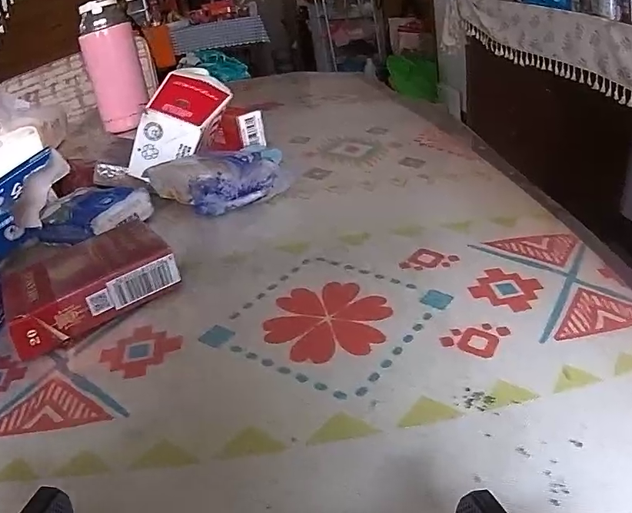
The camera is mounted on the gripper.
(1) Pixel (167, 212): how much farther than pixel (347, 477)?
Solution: 18.4 cm
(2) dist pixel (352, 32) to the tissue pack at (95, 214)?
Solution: 404.7 cm
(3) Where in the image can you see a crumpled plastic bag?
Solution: (226, 172)
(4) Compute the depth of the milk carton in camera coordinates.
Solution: 29.1 cm
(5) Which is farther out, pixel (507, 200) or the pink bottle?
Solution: the pink bottle
